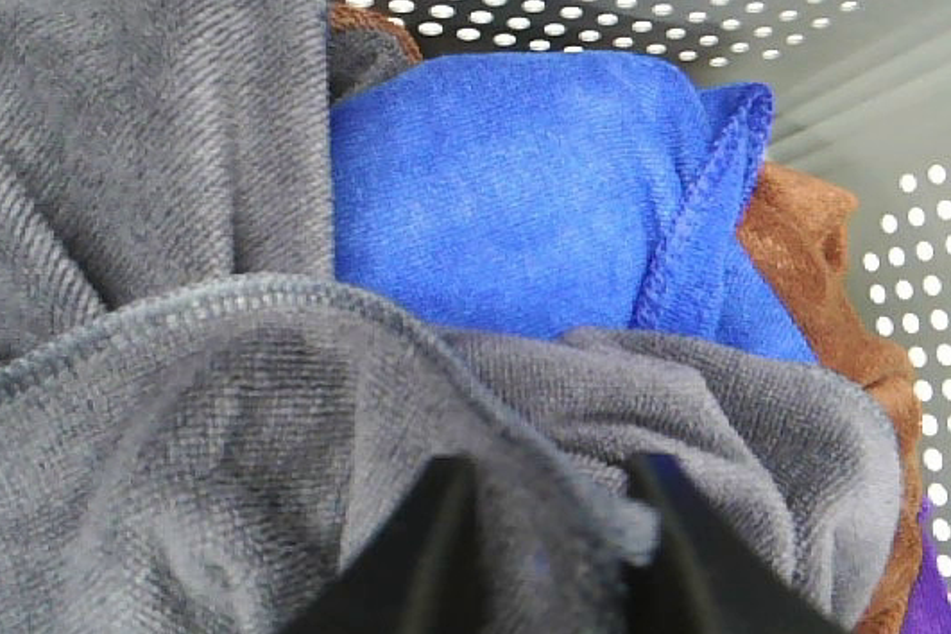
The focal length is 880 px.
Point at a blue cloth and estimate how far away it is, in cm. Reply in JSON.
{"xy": [536, 196], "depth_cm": 18.9}
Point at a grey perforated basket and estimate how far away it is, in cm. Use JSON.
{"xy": [933, 38], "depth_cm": 23.1}
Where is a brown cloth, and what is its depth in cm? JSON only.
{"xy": [794, 228], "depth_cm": 24.2}
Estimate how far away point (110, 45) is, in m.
0.15
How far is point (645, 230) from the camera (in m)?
0.20
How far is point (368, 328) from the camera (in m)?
0.13
